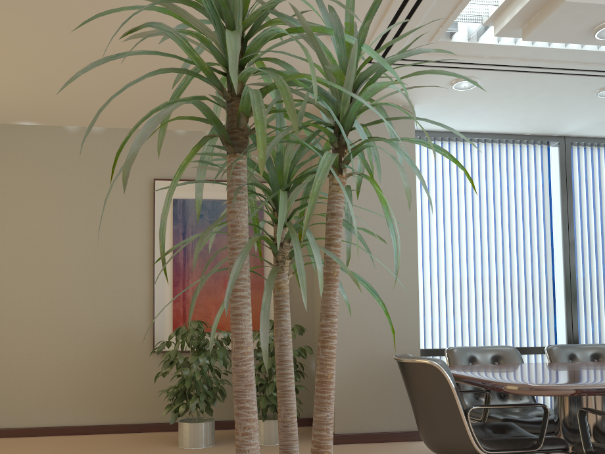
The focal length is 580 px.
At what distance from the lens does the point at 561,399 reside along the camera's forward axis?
3347 millimetres

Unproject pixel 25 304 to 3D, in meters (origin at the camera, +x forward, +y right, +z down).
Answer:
(5.54, -2.68, 0.75)

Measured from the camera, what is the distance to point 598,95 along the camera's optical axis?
5.27 metres

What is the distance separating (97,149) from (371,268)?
2.99 metres

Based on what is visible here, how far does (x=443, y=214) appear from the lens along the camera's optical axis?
6.24 m

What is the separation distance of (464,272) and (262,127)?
544 centimetres

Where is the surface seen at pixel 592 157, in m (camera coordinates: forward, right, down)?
(6.63, 3.24, -0.76)

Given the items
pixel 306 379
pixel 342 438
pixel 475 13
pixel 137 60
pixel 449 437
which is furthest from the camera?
pixel 306 379

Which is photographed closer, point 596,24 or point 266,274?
point 596,24

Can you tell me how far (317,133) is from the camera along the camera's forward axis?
4.44ft

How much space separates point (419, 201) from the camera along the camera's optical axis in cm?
618

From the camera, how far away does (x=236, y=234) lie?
1.25m

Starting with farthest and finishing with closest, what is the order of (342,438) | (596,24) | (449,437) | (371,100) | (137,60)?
(342,438) > (137,60) > (596,24) > (449,437) > (371,100)

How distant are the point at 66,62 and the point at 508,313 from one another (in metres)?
4.80

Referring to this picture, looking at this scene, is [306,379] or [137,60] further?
[306,379]

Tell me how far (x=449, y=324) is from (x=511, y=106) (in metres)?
2.20

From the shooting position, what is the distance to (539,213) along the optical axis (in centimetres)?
636

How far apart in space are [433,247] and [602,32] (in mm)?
2779

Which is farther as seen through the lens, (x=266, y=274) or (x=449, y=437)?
(x=266, y=274)

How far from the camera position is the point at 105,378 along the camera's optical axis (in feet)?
18.2

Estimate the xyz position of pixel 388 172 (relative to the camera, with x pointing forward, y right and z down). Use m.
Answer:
(5.36, 0.78, -0.49)

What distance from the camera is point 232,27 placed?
1297mm

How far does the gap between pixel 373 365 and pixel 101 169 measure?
3.30 m
